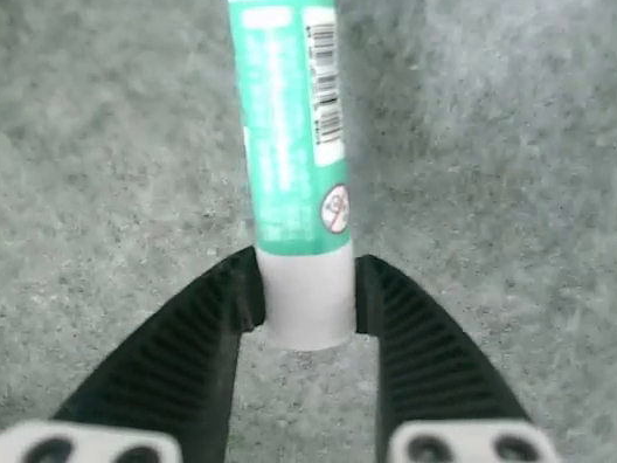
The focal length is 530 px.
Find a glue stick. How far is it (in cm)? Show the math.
Location: (291, 101)
Endpoints: (244, 134), (342, 127)
Size in pixels = √((342 − 244)² + (134 − 127)²) = 98 px
True size ≈ 2.1 cm
Depth = focal length × true size / size in pixels = 530 × 2.1 / 98 = 11.4 cm
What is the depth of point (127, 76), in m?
0.140
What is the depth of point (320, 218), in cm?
11.4
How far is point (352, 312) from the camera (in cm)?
12.5
